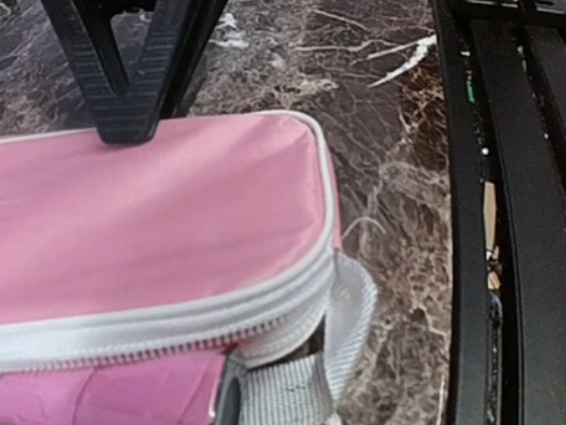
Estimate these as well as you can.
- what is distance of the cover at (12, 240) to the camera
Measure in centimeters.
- Estimated at 13.0 cm.
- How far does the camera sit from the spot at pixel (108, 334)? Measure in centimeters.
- It's roughly 9.8 cm from the lens.
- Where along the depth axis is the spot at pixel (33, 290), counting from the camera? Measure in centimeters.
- About 11.3 cm.
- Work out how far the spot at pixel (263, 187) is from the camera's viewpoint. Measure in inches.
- It's roughly 5.1 in from the lens.
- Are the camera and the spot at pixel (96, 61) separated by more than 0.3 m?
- no
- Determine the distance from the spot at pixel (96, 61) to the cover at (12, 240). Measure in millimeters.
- Roughly 61 mm.
